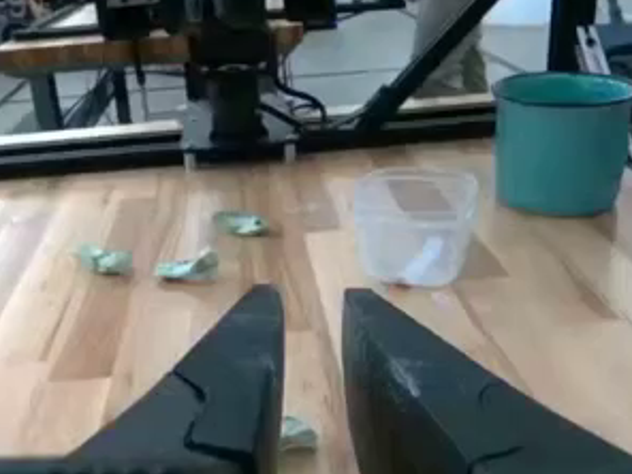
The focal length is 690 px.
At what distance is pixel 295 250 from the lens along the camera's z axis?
54.2cm

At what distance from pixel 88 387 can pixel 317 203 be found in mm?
290

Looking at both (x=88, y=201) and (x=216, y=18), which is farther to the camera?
(x=88, y=201)

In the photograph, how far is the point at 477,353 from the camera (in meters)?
0.412

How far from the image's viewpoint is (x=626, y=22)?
209.1cm

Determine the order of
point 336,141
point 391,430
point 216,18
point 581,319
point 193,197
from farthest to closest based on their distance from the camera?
point 336,141 > point 193,197 > point 216,18 > point 581,319 > point 391,430

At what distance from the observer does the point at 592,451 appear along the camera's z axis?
64mm

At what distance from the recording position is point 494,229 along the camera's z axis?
563 mm

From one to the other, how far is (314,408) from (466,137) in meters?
0.481

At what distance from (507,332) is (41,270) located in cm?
34.5

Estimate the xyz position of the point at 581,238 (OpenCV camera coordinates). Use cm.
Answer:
(19.9, 0.0, 54.1)

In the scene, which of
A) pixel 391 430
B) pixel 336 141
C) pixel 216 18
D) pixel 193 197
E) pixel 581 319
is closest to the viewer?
pixel 391 430

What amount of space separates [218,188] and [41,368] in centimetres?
29.6

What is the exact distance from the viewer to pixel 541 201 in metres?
0.575

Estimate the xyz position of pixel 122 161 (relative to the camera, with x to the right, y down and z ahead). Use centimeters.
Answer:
(-21.1, -8.3, 73.4)

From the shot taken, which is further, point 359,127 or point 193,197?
point 359,127

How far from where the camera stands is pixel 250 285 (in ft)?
1.624

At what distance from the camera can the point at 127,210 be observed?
2.060ft

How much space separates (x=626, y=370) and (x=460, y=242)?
131 mm

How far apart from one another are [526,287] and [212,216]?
0.272 meters

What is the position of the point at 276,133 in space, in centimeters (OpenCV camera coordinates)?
(-4.4, -11.2, 74.3)

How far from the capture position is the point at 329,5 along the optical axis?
0.557 metres

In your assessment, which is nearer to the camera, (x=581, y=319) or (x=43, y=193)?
(x=581, y=319)
